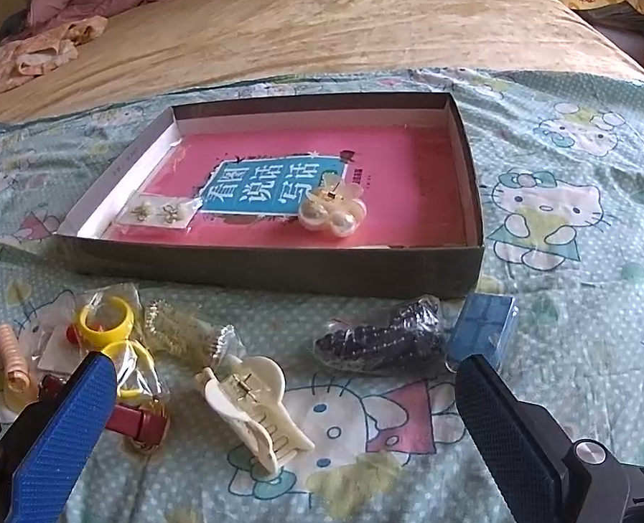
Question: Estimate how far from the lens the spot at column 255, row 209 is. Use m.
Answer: 0.344

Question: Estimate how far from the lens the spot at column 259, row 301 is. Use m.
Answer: 0.283

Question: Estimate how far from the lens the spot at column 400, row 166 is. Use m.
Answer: 0.369

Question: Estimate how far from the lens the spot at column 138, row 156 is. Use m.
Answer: 0.397

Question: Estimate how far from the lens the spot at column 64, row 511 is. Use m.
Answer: 0.198

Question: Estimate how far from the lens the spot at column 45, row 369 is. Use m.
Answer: 0.257

